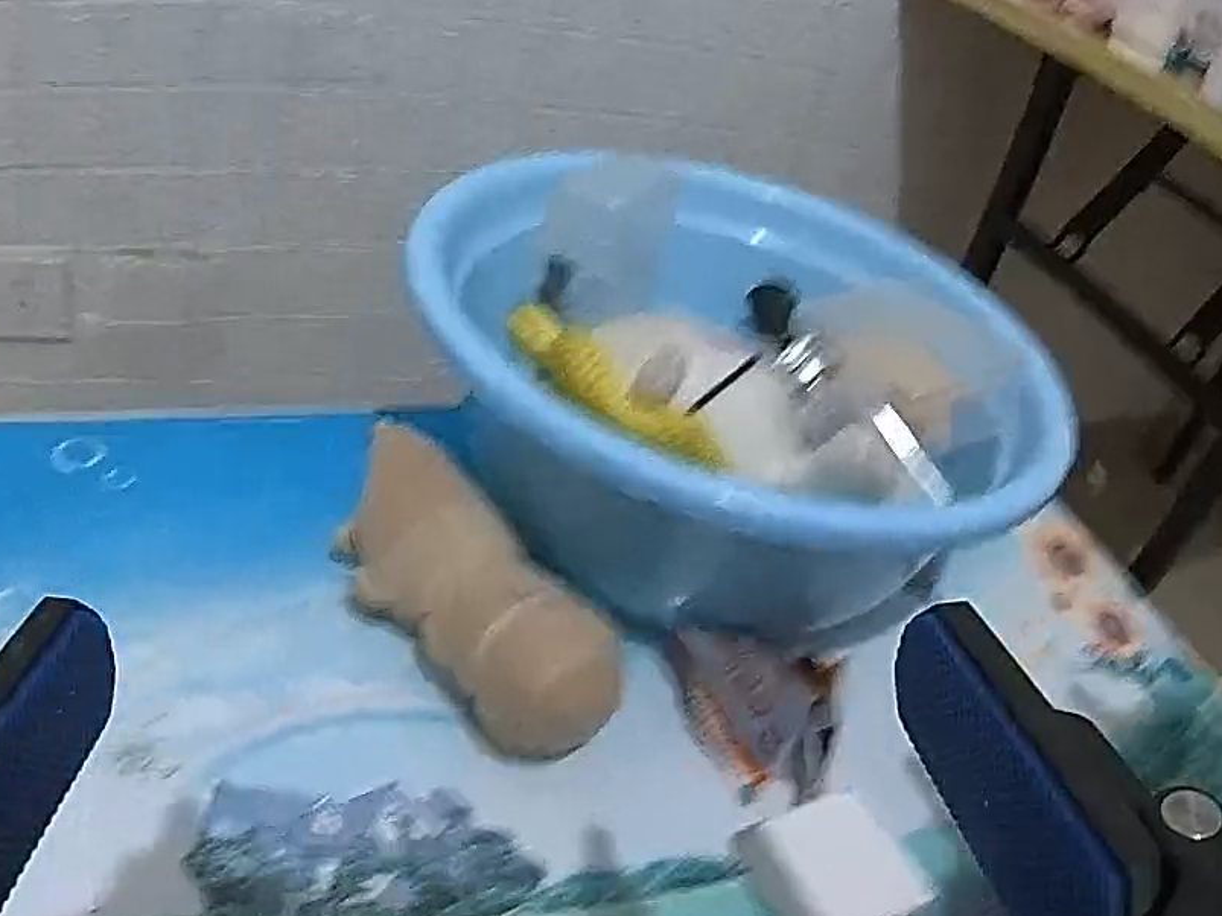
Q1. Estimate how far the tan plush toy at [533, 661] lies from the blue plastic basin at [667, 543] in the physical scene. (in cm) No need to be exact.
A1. It comes to 5 cm.

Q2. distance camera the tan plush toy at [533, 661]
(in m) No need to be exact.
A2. Roughly 0.24 m from the viewpoint.

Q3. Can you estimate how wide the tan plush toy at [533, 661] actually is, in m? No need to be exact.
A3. 0.04 m

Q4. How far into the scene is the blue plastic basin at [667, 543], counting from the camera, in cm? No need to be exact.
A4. It's roughly 26 cm from the lens.

